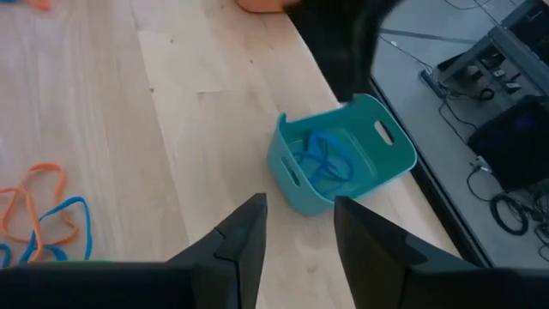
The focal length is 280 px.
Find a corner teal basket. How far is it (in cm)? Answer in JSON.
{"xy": [382, 159], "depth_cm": 33.7}
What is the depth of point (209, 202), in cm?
25.5
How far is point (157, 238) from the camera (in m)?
0.223
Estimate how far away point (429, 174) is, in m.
0.359
